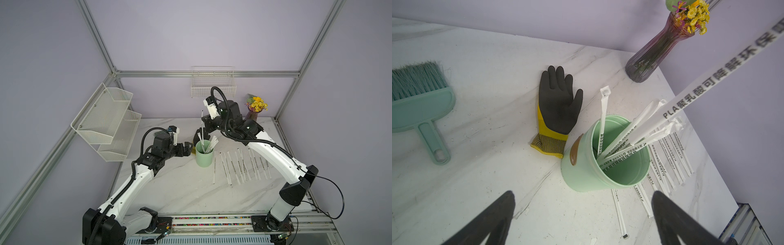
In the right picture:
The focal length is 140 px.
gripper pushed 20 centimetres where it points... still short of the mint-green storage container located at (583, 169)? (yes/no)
no
